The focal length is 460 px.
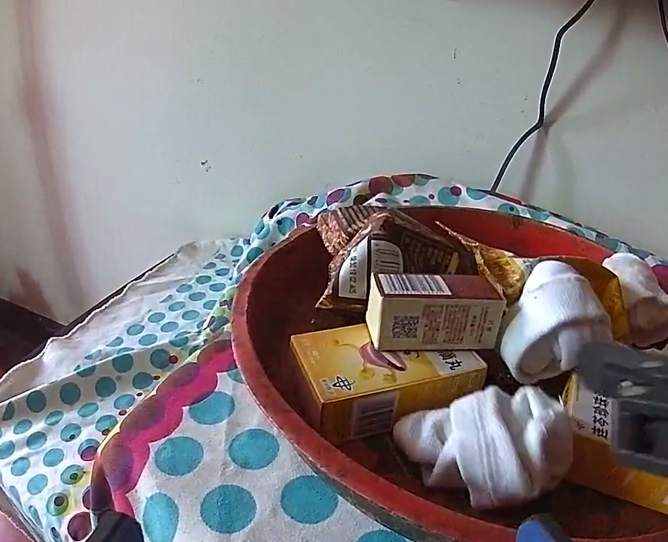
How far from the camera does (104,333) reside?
1.781ft

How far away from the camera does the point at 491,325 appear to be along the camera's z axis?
213mm

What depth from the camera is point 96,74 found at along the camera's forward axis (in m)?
0.74

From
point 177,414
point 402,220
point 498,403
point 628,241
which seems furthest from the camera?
point 628,241

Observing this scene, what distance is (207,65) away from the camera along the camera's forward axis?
63.9 centimetres

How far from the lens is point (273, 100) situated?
62.1cm

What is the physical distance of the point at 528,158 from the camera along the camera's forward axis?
0.50 m

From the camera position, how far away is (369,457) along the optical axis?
19.7cm

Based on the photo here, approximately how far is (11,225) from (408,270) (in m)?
1.32

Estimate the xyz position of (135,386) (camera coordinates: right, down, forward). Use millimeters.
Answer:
(-217, 118, 454)

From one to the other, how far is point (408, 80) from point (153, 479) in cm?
51.1

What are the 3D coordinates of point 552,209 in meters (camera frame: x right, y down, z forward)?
(0.260, -0.086, 0.510)

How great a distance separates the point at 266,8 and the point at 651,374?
63.4 centimetres

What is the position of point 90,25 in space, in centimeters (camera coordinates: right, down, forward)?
(-44.5, -50.0, 69.7)

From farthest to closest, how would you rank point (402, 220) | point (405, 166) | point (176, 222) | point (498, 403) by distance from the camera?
1. point (176, 222)
2. point (405, 166)
3. point (402, 220)
4. point (498, 403)

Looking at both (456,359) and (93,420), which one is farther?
(93,420)

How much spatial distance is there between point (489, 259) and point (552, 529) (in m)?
0.18

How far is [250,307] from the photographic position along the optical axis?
0.25m

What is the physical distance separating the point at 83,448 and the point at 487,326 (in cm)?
37.9

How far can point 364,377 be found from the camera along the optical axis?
201 mm

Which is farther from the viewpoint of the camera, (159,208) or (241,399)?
(159,208)

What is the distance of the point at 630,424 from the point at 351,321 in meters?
0.17

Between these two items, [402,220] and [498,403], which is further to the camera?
[402,220]
